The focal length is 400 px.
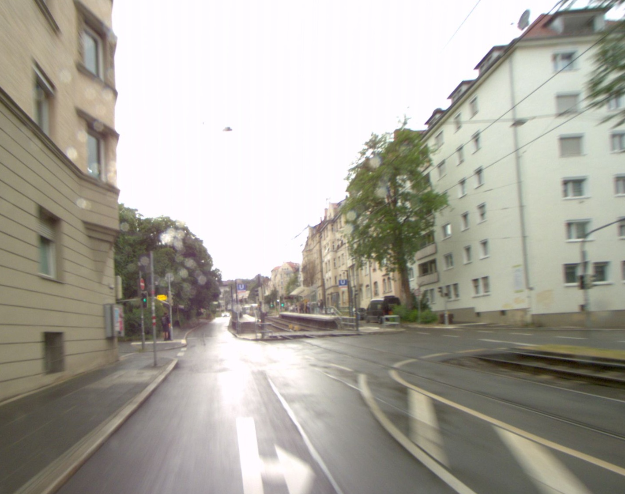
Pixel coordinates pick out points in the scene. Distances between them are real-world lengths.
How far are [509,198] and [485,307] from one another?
8.02m

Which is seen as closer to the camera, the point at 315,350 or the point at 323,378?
the point at 323,378

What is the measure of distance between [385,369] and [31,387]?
8.30 metres

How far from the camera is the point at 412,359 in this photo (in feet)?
41.1

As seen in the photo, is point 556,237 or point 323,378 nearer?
point 323,378

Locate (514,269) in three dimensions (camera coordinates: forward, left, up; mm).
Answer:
(30921, -13185, -1840)

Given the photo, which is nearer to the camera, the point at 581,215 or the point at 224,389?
the point at 224,389

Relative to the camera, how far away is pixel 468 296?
36.2 meters

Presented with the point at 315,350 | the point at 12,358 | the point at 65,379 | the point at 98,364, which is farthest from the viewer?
the point at 315,350

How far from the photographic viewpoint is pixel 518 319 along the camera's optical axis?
99.2 feet

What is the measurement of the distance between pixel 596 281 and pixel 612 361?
21149 mm

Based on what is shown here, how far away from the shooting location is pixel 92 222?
10.5 metres

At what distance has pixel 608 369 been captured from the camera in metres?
10.1

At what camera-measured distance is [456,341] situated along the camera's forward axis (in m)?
17.8

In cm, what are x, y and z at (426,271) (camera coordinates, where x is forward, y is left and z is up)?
(4870, -1199, -313)

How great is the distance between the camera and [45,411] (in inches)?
221

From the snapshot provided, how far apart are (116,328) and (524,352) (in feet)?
41.1

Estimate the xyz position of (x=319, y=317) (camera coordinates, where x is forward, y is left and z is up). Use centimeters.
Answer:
(4006, -38, -703)

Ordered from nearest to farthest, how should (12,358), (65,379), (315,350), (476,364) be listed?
(12,358) → (65,379) → (476,364) → (315,350)

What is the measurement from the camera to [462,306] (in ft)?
121

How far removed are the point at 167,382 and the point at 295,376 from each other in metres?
3.20

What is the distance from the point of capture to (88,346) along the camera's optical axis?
965cm

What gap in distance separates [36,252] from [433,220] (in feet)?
106
